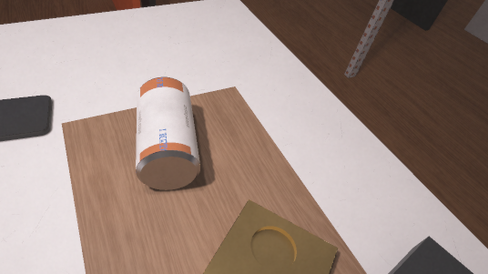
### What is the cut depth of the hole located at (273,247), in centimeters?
0.7

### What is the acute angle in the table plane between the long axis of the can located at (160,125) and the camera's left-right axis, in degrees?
78

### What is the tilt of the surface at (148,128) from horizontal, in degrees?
33

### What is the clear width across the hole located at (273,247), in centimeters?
4.4

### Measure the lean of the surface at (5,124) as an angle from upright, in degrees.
90

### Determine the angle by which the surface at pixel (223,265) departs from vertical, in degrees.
90

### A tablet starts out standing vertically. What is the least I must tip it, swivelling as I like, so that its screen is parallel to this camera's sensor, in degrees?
47

